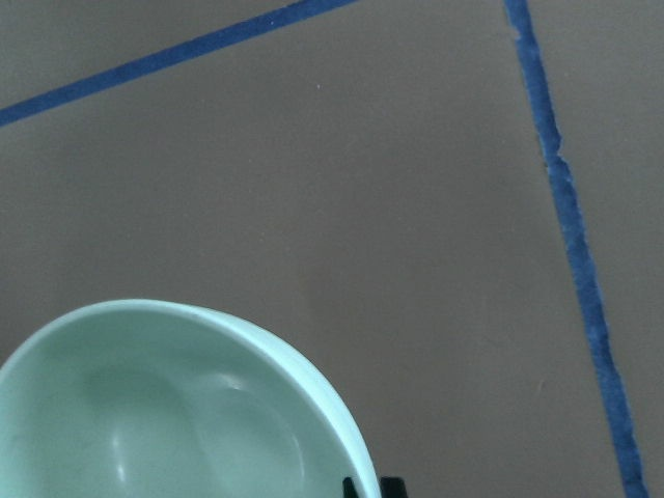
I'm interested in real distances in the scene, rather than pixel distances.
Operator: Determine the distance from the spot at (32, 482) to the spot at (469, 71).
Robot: 0.256 meters
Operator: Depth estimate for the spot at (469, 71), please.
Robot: 0.226 meters
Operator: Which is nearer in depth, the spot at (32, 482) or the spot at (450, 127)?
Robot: The spot at (32, 482)
